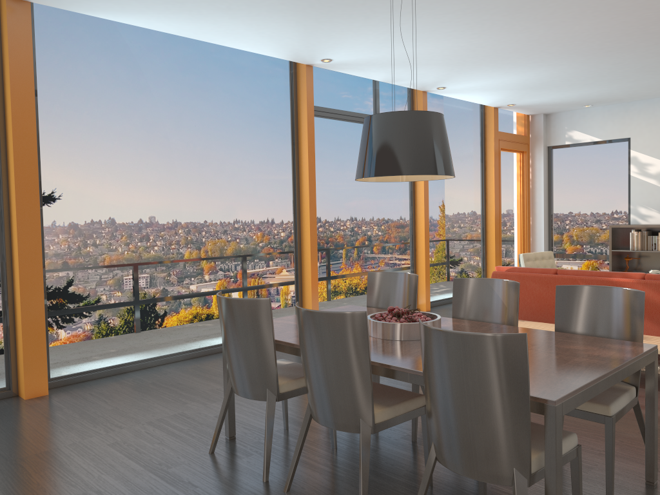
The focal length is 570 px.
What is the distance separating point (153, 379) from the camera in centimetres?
504

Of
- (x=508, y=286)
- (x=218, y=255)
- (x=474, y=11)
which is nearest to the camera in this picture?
(x=508, y=286)

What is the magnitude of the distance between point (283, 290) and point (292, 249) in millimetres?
493

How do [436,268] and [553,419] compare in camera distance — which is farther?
[436,268]

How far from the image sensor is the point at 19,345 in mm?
4581

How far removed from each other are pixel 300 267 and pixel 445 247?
3028 mm

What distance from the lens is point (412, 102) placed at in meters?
8.20

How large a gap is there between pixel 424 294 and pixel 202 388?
14.1 feet

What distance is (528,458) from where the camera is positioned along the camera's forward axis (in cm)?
209

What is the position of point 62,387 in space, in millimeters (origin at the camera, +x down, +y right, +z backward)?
(1232, -2273, -4850)

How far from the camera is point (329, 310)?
4.19 metres

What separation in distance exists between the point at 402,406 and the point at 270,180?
4.10 metres

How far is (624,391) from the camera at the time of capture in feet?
9.48

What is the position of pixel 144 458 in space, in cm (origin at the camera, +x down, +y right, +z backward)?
(127, -109, -336)

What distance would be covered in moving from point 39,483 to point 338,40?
14.9 feet

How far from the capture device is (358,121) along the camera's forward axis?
744cm

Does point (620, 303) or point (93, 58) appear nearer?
point (620, 303)

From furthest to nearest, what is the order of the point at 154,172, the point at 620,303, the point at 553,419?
the point at 154,172, the point at 620,303, the point at 553,419

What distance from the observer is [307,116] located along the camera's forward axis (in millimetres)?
6583

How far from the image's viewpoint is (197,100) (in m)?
5.80

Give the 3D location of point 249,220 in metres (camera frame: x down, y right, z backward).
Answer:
(-0.24, -0.88, -6.27)

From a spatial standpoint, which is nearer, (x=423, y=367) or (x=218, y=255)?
(x=423, y=367)

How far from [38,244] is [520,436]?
3996mm
